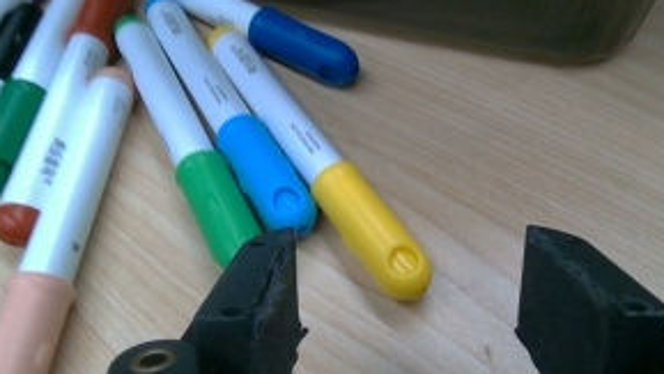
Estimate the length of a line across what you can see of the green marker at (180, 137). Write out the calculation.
Real size ≈ 1.4 cm
Edge pixels: (165, 145), (202, 128)
Size in the image = √((202 − 165)² + (145 − 128)²) = 41 px
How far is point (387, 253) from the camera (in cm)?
14.0
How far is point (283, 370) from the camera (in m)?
0.083
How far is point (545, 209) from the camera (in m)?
0.163
